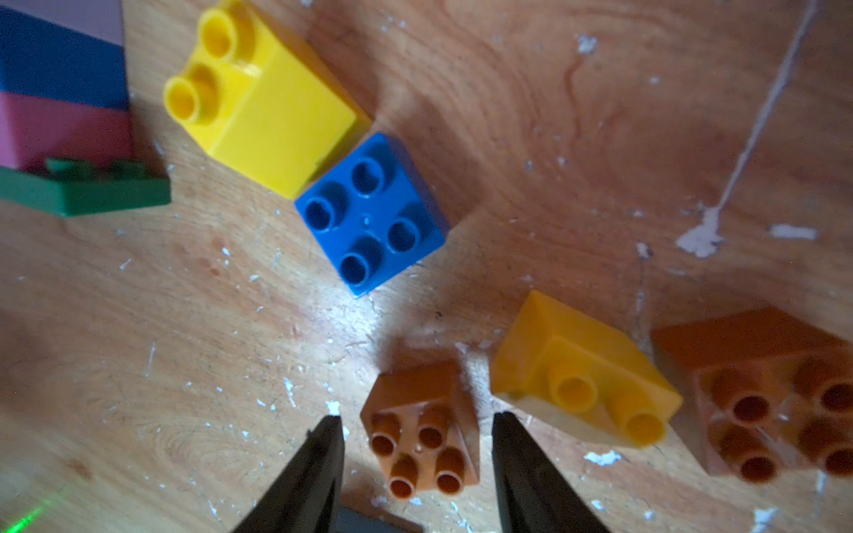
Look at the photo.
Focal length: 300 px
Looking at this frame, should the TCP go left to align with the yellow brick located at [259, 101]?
yes
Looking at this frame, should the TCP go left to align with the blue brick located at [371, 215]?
yes
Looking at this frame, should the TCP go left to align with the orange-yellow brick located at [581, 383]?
no
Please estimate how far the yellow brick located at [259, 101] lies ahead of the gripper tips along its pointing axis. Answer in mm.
17 mm
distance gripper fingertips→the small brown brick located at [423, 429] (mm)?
3 mm
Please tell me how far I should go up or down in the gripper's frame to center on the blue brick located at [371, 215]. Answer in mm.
up by 62 mm
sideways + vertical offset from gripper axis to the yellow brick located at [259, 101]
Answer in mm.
left by 39 mm, up by 87 mm
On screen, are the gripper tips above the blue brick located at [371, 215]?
no
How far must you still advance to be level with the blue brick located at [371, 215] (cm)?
1.3 cm
